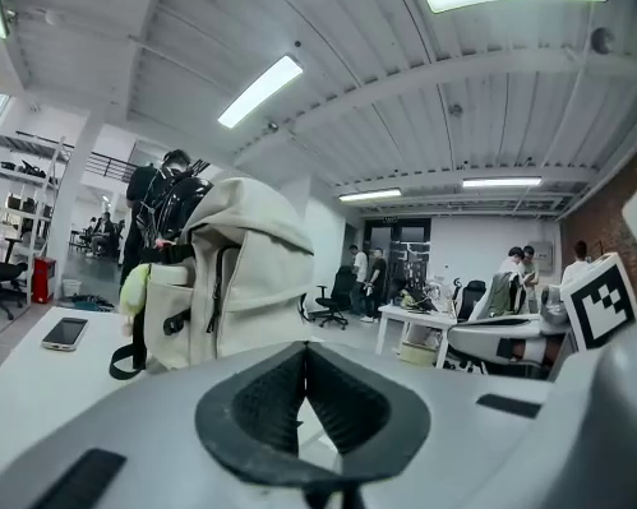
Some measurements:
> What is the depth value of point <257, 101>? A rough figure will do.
1.4 m
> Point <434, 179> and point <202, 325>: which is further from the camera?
Point <434, 179>
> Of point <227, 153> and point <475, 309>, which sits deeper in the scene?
Point <227, 153>
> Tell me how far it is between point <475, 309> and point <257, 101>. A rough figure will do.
2.9 m
